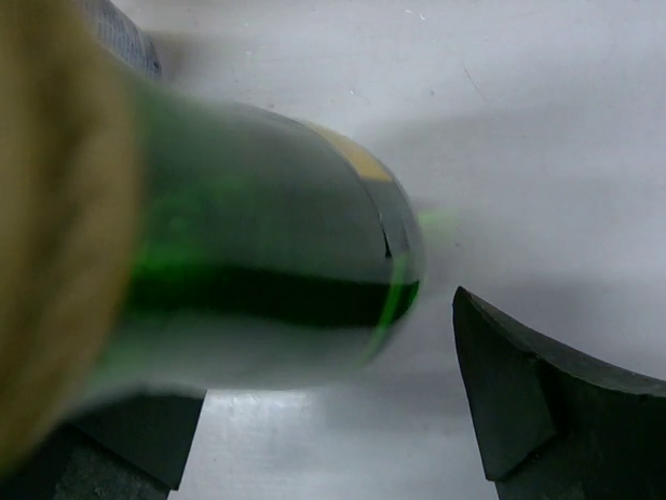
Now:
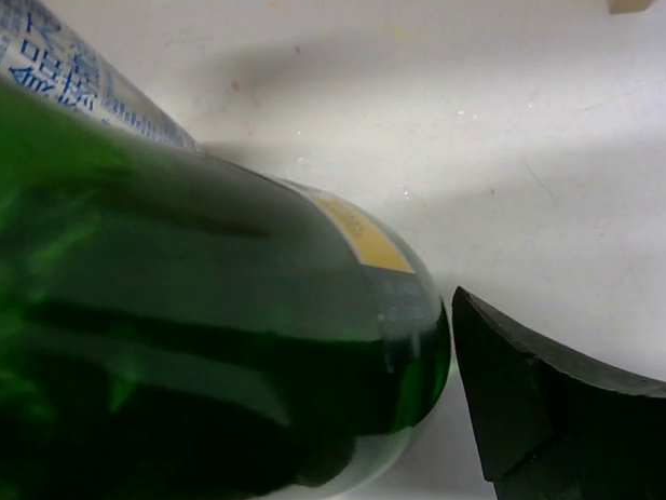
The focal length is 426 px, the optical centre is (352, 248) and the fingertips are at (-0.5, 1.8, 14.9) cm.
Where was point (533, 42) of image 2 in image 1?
out of view
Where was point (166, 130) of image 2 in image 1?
[107, 12]
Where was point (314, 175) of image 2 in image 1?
[262, 70]
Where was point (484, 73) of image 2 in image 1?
out of view
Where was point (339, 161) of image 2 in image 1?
[287, 57]
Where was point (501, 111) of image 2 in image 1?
[444, 13]
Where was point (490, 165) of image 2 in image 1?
[431, 67]
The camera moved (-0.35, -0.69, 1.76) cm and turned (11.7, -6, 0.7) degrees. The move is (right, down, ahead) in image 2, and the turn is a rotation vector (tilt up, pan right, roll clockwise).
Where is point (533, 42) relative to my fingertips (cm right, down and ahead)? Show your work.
Match in image 1: out of view, so can't triangulate
Depth: about 18.5 cm
Right of the camera = (x - centre x) * depth / focal length = (533 - 352) * 18.5 / 426 = 7.9 cm
Down from the camera = (y - centre y) * depth / focal length = (42 - 248) * 18.5 / 426 = -8.9 cm
Offset = (right, down, depth) - fingertips = (7.9, -8.9, 18.5) - (-0.5, 1.8, 14.9) = (8.4, -10.7, 3.6) cm
Between the fingers? no
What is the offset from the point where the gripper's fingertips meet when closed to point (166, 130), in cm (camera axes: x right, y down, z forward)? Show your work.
Match in image 1: (107, 12)
Lens distortion: small, but the parallax is too slight for a reliable depth
Depth: about 16.1 cm
Right of the camera = (x - centre x) * depth / focal length = (166 - 352) * 16.1 / 426 = -7.0 cm
Down from the camera = (y - centre y) * depth / focal length = (130 - 248) * 16.1 / 426 = -4.5 cm
Offset = (right, down, depth) - fingertips = (-7.0, -4.5, 16.1) - (-0.5, 1.8, 14.9) = (-6.5, -6.3, 1.2) cm
Between the fingers? no
